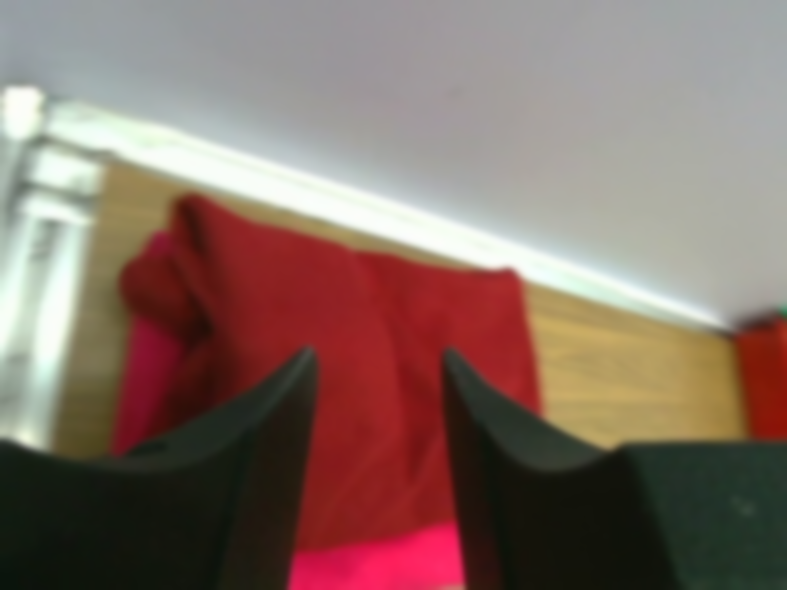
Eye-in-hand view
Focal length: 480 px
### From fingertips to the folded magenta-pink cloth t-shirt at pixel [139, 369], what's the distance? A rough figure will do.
about 15 cm

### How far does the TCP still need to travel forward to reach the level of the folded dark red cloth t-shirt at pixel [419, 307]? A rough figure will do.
about 12 cm

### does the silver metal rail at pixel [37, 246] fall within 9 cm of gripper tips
no

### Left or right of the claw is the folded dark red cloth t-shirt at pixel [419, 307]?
right

